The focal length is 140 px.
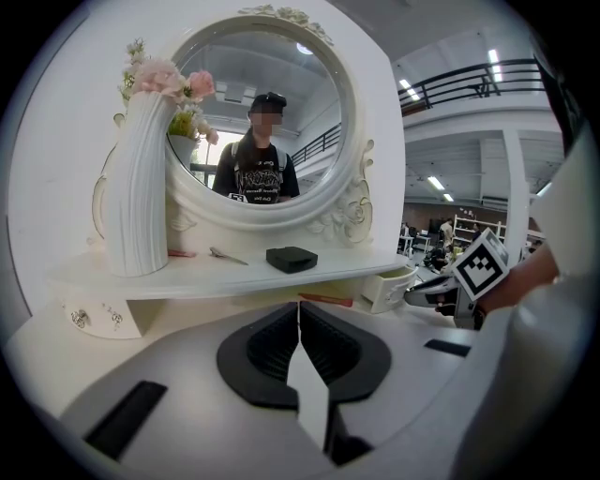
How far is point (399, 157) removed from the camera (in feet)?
1.603

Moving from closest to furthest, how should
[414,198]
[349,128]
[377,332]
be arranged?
[377,332]
[349,128]
[414,198]

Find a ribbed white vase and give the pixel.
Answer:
[139, 188]

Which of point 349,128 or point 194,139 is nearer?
point 194,139

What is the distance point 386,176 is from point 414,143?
2.656 meters

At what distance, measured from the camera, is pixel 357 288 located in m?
0.279

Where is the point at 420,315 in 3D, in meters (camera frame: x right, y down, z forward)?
(0.255, 0.164, 0.219)

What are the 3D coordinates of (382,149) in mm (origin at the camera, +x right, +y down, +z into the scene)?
(296, -309, 407)

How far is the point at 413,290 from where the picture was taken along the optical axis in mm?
231

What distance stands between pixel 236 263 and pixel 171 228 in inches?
5.39

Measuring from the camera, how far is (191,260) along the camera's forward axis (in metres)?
0.200

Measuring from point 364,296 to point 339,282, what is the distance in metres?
0.062

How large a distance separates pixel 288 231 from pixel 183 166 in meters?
0.231

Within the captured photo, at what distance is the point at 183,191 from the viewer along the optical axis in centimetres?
18.3

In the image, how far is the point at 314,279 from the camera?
7.82 inches

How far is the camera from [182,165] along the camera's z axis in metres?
0.182

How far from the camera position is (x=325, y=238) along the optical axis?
34.3 cm

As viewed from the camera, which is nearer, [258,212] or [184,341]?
[184,341]
